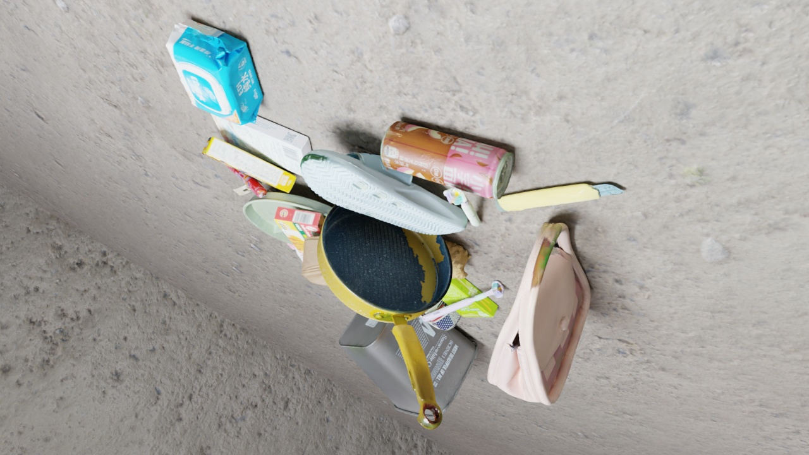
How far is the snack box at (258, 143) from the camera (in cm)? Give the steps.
Edges: (212, 115), (302, 158)
Actual span ≈ 15.2 cm
Apparent span = √((302 - 212)² + (158 - 115)²) = 100 px
Focal length ≈ 580 px
Depth = focal length × actual span / apparent span = 580 × 15.2 / 100 = 88.2 cm
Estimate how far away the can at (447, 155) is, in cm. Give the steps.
Edges: (382, 140), (510, 178)
Actual span ≈ 15.4 cm
Apparent span = √((510 - 382)² + (178 - 140)²) = 134 px
Depth = focal length × actual span / apparent span = 580 × 15.4 / 134 = 66.7 cm
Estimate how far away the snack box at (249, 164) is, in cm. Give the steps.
Edges: (207, 144), (293, 185)
Actual span ≈ 15.2 cm
Apparent span = √((293 - 207)² + (185 - 144)²) = 95 px
Depth = focal length × actual span / apparent span = 580 × 15.2 / 95 = 92.8 cm
